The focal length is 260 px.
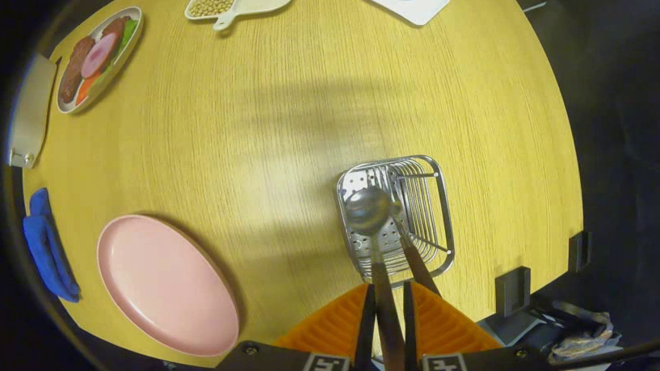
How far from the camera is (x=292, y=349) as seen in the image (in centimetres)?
7.4

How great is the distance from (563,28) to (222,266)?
2.790ft

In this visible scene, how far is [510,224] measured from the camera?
28.8cm

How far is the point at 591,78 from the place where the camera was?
33.7 centimetres

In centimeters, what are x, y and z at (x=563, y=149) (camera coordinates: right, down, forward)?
(37.4, -7.1, 30.5)

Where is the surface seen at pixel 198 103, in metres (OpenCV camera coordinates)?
(-0.158, -0.103, 0.267)

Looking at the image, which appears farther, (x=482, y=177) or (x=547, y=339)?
(x=547, y=339)

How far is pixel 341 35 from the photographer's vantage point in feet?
0.932

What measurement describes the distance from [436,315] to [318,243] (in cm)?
18.0

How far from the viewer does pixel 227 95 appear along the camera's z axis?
0.270m

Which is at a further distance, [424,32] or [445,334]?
[424,32]

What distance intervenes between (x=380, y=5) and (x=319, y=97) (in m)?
0.195

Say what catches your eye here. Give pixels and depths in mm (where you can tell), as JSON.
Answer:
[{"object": "blue cloth", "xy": [47, 248]}, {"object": "pink plate", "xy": [168, 284]}, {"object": "wire cutlery holder", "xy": [439, 207]}, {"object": "white coaster", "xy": [430, 8], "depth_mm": 283}, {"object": "wooden table", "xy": [277, 117], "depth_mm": 272}]

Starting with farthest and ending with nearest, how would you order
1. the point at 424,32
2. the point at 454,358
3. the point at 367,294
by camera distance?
the point at 424,32 > the point at 367,294 > the point at 454,358

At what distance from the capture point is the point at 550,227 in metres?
0.297

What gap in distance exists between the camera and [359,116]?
279 millimetres

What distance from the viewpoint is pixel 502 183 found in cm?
28.9

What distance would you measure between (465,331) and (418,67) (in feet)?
1.059
